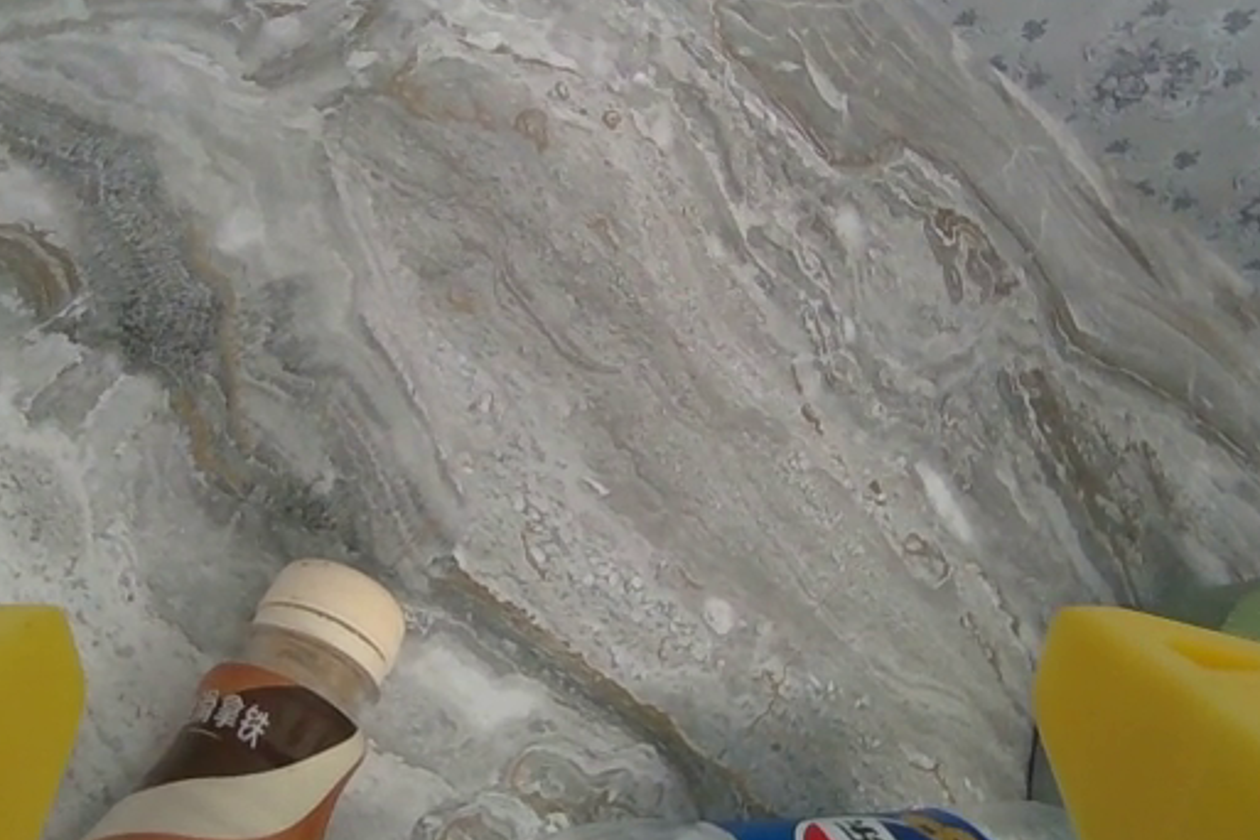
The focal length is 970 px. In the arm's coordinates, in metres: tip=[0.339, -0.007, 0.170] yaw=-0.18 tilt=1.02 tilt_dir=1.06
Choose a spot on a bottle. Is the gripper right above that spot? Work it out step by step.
Bottle: at (232, 806)
Spot straight below the gripper: (267, 735)
Error right in the image ≈ -0.005 m
Error up in the image ≈ -0.012 m
Image right, in the arm's axes = (cos(yaw), sin(yaw)) = (cos(-0.18), sin(-0.18)) = (0.984, -0.179)
Image up, in the arm's axes = (-sin(yaw), cos(yaw)) = (0.179, 0.984)
Move = error right × image right + error up × image up = -0.005 × (0.984, -0.179) + (-0.012) × (0.179, 0.984) = (-0.007, -0.011) m
Goal = tip + move = (0.339, -0.007) + (-0.007, -0.011) = (0.332, -0.018) m
Distance to move = √((-0.007)² + (-0.011)²) = 0.013 m
Lined up (within 0.02 m)? 0.013 < 0.02, so yes
